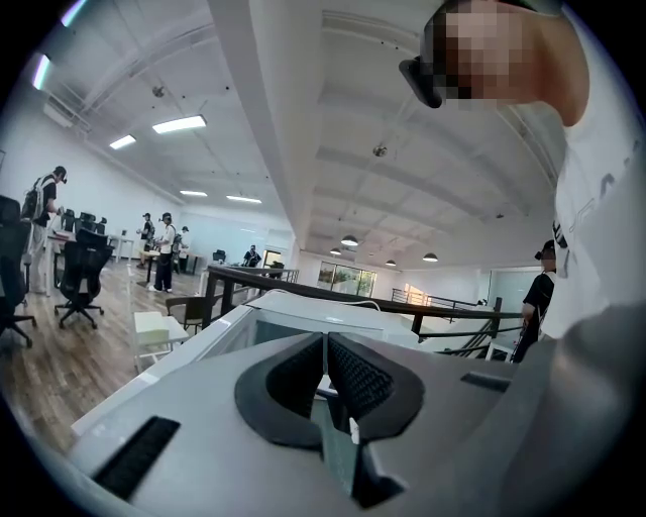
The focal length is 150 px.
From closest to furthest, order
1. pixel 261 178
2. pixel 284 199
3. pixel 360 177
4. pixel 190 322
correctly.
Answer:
pixel 190 322 < pixel 284 199 < pixel 360 177 < pixel 261 178

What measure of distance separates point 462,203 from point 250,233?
7156mm

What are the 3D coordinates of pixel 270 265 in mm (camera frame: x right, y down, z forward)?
(-2102, 287, 5576)

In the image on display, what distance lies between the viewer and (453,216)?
4175 millimetres

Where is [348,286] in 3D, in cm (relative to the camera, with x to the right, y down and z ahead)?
(99.5, 124.4, 648.2)

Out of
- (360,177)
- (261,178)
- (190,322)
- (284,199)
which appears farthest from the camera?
(261,178)

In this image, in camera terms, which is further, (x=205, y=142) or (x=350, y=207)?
(x=350, y=207)

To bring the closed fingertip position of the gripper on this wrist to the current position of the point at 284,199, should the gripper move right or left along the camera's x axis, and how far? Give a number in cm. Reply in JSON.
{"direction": "left", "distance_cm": 73.3}

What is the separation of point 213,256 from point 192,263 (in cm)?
97.8

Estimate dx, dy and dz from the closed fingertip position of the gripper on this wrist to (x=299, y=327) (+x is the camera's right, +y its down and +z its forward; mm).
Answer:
(-82, 143, 293)

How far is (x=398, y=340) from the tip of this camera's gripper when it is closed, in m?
0.35

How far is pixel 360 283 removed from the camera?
21.318ft

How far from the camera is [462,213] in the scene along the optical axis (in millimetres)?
3797

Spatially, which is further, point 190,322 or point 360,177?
point 360,177

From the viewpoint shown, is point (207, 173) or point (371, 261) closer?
point (207, 173)

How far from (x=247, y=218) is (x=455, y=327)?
757.0 centimetres

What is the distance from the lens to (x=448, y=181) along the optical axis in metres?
2.84

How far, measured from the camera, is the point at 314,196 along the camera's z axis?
500.3 cm

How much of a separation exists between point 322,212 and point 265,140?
5.02 m

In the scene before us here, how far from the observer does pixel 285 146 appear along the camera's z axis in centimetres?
144.1

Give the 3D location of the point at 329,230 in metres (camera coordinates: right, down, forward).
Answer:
(0.174, -1.196, 6.742)

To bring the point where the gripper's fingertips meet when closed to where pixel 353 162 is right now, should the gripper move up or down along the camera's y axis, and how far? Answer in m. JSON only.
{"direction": "up", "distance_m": 2.271}

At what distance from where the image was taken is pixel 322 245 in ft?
21.91

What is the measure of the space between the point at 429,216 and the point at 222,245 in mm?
7655

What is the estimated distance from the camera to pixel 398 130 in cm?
199.1

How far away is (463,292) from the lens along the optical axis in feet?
14.00

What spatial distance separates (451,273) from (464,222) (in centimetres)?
196.4
